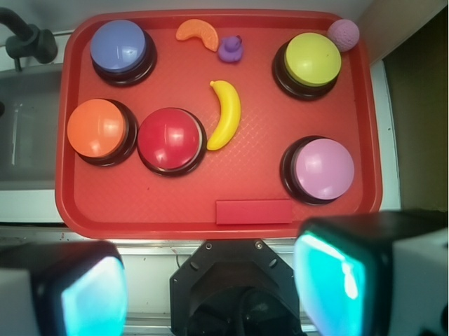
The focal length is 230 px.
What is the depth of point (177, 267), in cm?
28.3
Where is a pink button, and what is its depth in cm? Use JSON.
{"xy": [323, 164], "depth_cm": 25.7}
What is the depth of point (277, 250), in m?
0.285
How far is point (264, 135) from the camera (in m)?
0.298
